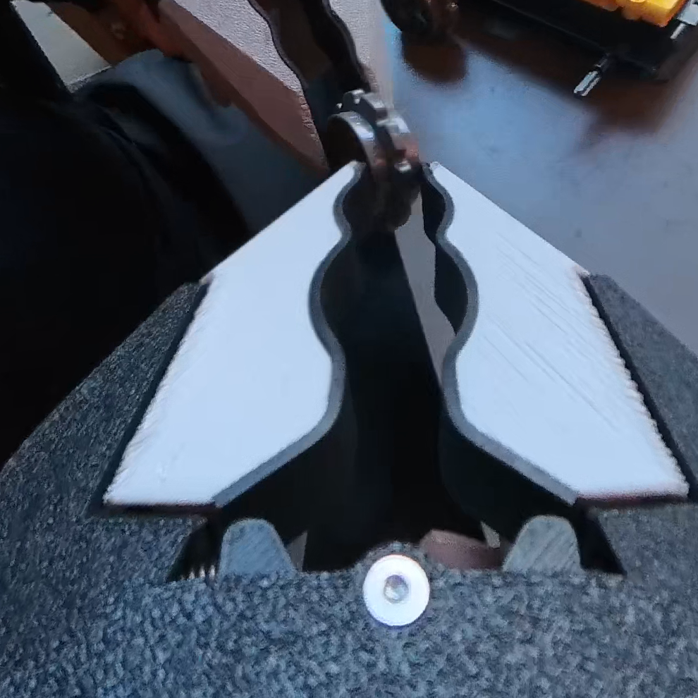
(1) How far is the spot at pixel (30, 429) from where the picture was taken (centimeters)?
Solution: 24.4 cm.
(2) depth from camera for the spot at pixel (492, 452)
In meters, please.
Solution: 0.071 m.
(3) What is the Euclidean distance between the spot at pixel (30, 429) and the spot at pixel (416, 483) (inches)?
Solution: About 6.0 in.
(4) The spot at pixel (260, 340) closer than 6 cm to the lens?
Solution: No.
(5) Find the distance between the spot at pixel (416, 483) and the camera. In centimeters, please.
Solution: Approximately 20.1 cm.
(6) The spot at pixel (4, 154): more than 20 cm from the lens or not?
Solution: Yes.
